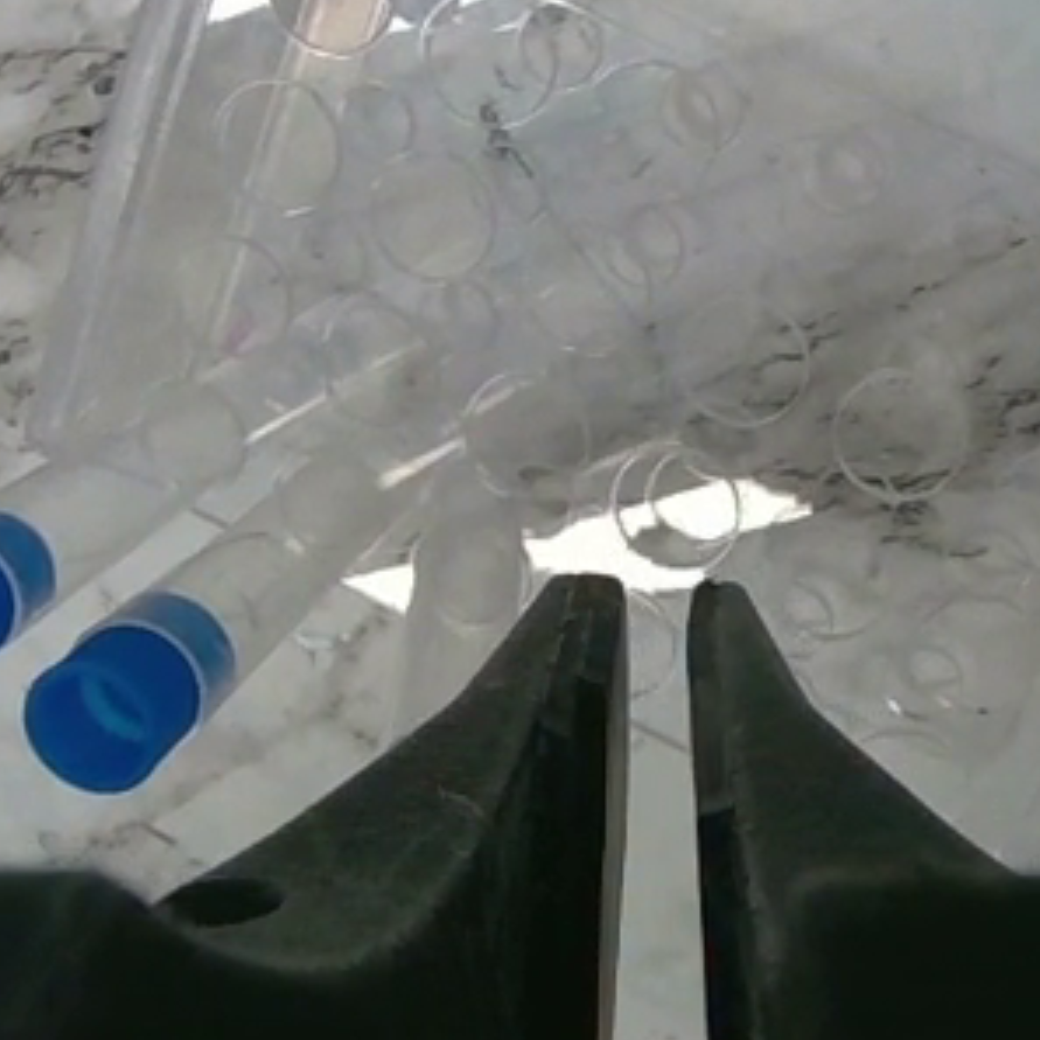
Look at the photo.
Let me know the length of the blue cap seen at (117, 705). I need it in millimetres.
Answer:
about 18 mm
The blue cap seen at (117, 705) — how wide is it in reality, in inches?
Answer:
about 0.5 in
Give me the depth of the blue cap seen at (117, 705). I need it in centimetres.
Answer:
about 12.9 cm
